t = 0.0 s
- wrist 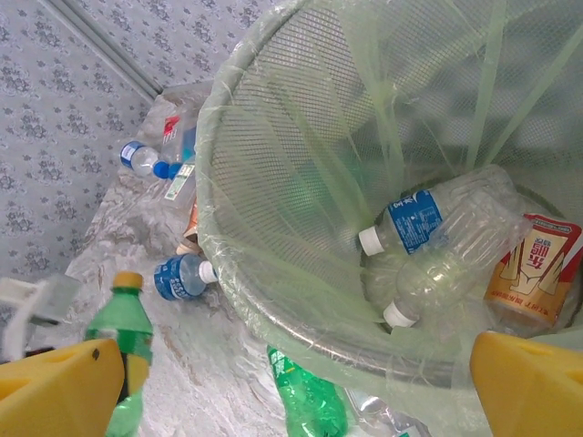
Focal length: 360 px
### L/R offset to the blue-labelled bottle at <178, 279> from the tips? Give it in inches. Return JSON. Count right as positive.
{"right_in": -6.1}

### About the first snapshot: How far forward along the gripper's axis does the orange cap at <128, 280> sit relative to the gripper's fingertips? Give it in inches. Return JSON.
{"result_in": 9.3}

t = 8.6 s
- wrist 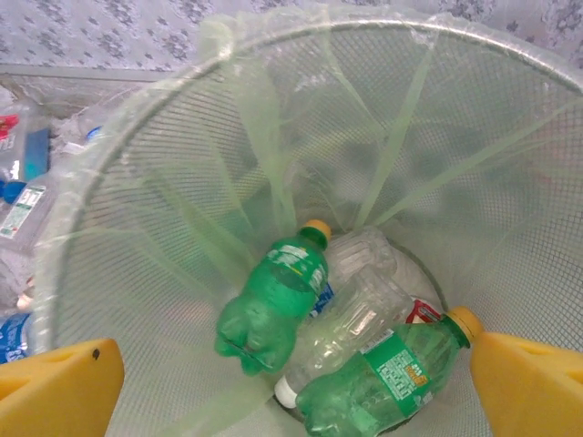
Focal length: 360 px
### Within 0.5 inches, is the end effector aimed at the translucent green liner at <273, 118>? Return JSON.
{"result": false}

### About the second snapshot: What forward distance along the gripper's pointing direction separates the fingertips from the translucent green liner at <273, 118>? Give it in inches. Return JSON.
{"result_in": 6.8}

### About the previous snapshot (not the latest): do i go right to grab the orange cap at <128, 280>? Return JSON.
{"result": false}

